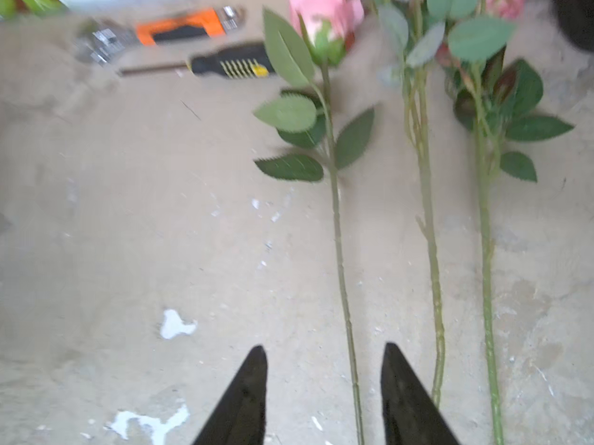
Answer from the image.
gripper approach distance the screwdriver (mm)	245
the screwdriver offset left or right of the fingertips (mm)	left: 78
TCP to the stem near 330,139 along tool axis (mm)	179
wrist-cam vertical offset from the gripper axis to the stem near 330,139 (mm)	up: 2
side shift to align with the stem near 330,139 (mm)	right: 6
